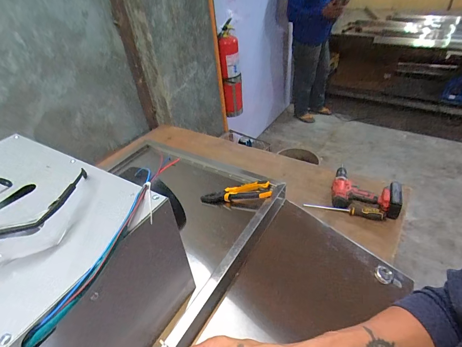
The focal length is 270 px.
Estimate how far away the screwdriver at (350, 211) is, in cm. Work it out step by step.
Opposite edges: (302, 204), (385, 215)
True size across the view ≈ 27.7 cm
Apparent size = √((385 - 302)² + (215 - 204)²) = 84 px
Depth = focal length · true size / apparent size = 270 · 27.7 / 84 = 89.0 cm
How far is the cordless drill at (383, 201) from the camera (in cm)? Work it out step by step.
Opposite edges: (331, 186), (402, 205)
True size across the view ≈ 24.9 cm
Apparent size = √((402 - 331)² + (205 - 186)²) = 73 px
Depth = focal length · true size / apparent size = 270 · 24.9 / 73 = 92.1 cm
